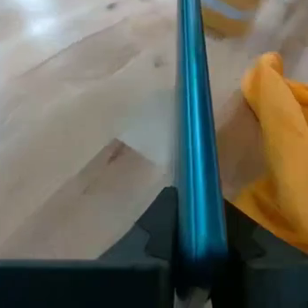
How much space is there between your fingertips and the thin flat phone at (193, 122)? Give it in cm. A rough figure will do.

4 centimeters

